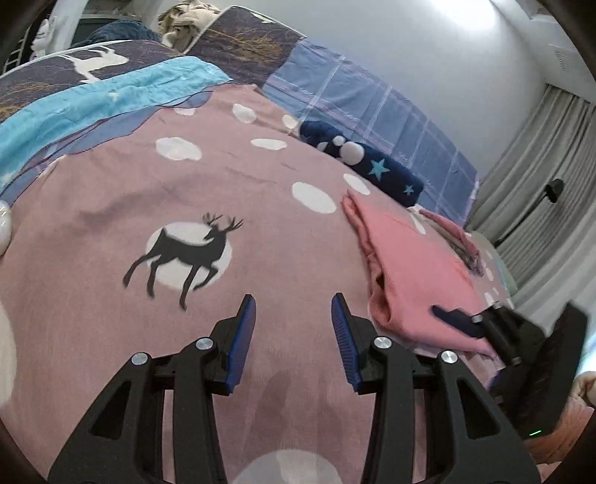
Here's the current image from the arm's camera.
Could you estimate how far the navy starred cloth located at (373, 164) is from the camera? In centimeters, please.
52.6 cm.
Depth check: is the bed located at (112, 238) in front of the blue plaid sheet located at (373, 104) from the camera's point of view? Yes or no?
Yes.
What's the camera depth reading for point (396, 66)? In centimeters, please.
93.6 cm.
